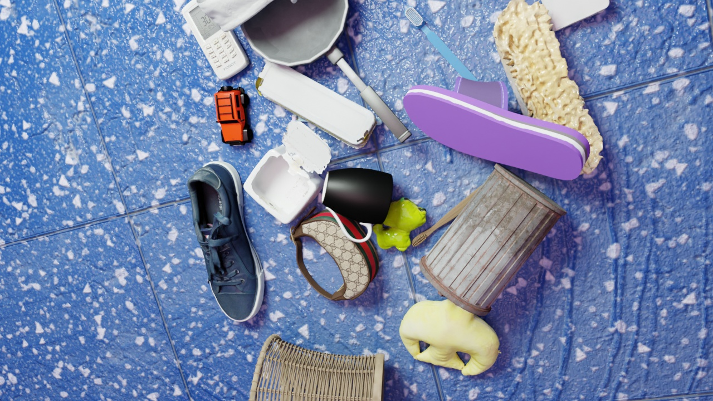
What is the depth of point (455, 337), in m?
0.818
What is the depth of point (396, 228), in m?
0.828
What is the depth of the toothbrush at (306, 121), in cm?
84.2
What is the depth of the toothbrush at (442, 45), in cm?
78.3
